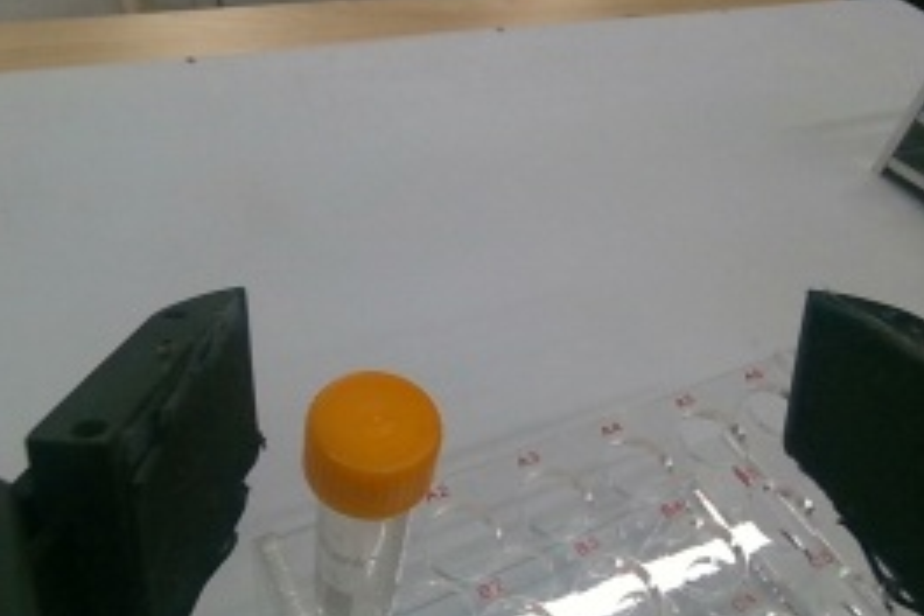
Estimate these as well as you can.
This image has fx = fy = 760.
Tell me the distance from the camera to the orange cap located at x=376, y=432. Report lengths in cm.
11.3
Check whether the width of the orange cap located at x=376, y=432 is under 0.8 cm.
no
